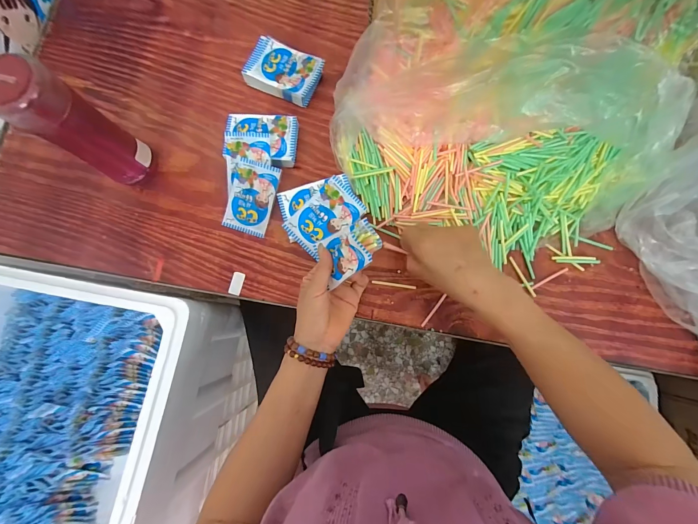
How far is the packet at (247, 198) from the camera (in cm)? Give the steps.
Edges: (256, 162), (238, 231)
True span ≈ 10.4 cm
Apparent span = sqrt((256 - 238)^2 + (231 - 162)^2) = 71 px
Focal length ≈ 310 px
Distance = focal length * true span / apparent span = 310 * 10.4 / 71 = 45.4 cm
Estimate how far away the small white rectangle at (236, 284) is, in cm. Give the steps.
Edges: (240, 272), (233, 295)
True span ≈ 3.6 cm
Apparent span = sqrt((240 - 233)^2 + (295 - 272)^2) = 24 px
Distance = focal length * true span / apparent span = 310 * 3.6 / 24 = 46.5 cm
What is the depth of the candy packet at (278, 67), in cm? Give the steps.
Edges: (249, 56), (317, 85)
True span ≈ 11.7 cm
Apparent span = sqrt((317 - 249)^2 + (85 - 56)^2) = 74 px
Distance = focal length * true span / apparent span = 310 * 11.7 / 74 = 49.0 cm
